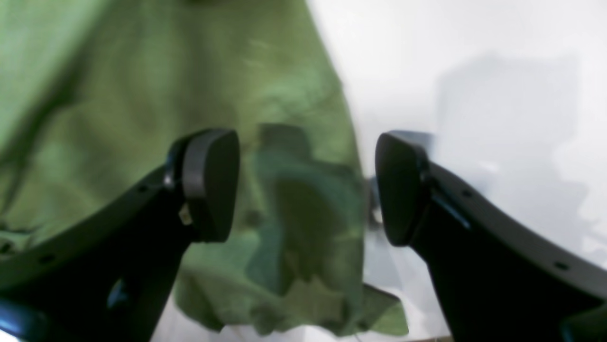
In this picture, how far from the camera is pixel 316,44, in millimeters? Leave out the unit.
110
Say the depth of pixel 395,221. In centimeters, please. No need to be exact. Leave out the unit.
9
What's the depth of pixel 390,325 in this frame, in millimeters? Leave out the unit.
161
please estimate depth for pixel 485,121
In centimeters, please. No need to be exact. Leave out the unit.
10
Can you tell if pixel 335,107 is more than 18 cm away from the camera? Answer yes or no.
No.
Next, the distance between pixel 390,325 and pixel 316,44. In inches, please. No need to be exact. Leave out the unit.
6
